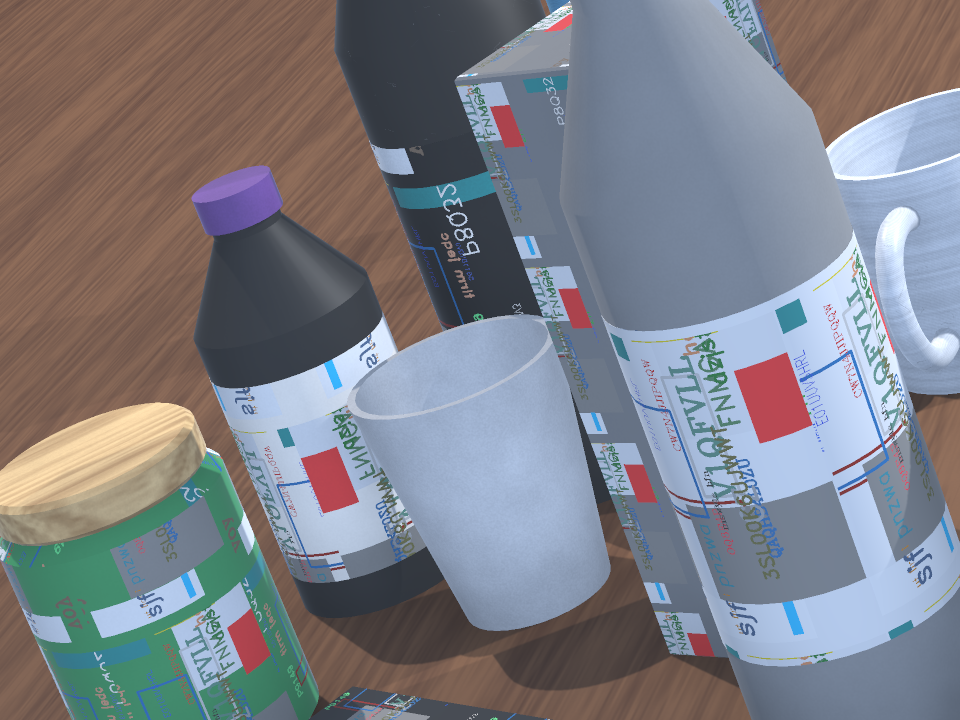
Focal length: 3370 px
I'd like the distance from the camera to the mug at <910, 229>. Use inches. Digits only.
46.6
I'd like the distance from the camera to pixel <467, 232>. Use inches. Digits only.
47.5
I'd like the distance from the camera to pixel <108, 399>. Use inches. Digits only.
61.4
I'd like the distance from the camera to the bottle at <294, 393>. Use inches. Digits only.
47.0
